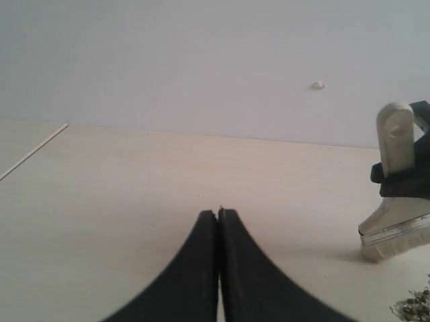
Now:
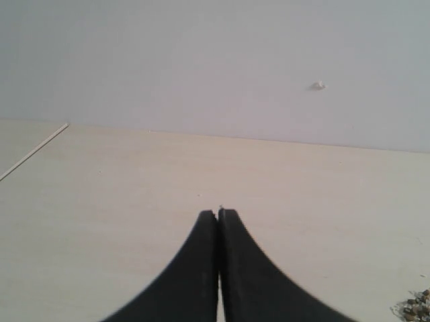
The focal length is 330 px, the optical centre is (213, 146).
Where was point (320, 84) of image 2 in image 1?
[320, 84]
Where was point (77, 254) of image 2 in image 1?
[77, 254]
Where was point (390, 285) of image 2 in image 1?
[390, 284]
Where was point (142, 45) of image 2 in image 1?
[142, 45]
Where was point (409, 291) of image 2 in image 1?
[409, 291]
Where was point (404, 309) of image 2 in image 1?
[403, 309]
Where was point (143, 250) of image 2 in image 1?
[143, 250]
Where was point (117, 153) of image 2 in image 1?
[117, 153]
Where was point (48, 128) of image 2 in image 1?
[48, 128]
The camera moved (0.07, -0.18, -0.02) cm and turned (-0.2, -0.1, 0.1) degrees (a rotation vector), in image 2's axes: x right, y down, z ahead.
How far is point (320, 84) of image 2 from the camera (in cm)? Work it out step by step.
Match in image 1: (320, 84)
Lens distortion: small
Corrected for the turn = (320, 84) rotated by (0.2, 0.1, -0.1) degrees = (321, 83)
Disparity in x = 321 − 320 = 1 px, too small to triangulate
Depth ≈ 62.9 cm
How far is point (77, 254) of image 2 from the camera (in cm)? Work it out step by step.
Match in image 1: (77, 254)
Lens distortion: small
Corrected for the turn = (77, 254) rotated by (0.2, 0.1, -0.1) degrees = (78, 253)
Disparity in x = 78 − 77 = 1 px, too small to triangulate
Depth ≈ 39.4 cm
